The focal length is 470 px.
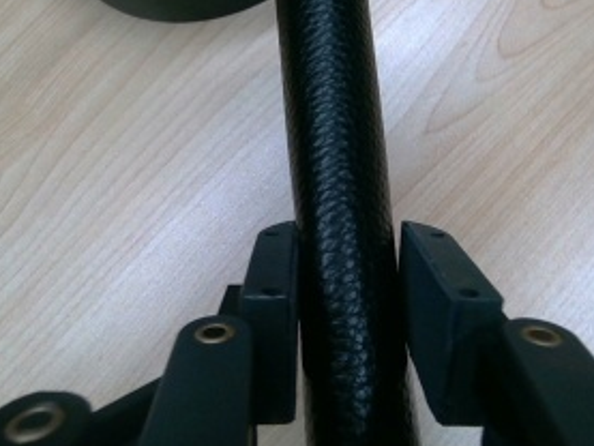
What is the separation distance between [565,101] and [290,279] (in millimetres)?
160

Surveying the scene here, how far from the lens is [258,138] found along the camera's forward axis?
19.9 centimetres

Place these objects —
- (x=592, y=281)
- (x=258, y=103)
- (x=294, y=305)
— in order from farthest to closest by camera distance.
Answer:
1. (x=258, y=103)
2. (x=592, y=281)
3. (x=294, y=305)

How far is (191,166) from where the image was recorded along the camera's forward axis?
0.200m

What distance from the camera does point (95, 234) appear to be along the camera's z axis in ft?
0.646

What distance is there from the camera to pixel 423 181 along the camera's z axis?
0.185m

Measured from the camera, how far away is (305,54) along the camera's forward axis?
10.7 centimetres

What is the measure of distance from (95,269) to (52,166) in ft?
0.175

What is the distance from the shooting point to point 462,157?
0.609ft

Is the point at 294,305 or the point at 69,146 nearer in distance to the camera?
the point at 294,305

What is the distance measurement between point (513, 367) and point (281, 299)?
0.036 meters

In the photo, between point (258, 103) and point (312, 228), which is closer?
point (312, 228)

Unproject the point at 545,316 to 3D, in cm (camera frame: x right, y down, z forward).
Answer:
(9.0, 3.4, 16.6)

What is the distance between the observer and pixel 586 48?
190mm

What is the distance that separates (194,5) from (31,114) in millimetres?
90

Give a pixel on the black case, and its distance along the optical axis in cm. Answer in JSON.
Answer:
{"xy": [337, 191], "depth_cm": 9.7}

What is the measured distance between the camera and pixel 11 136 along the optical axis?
21.5 centimetres

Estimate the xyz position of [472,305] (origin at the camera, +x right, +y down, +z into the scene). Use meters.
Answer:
(0.028, 0.013, 0.074)
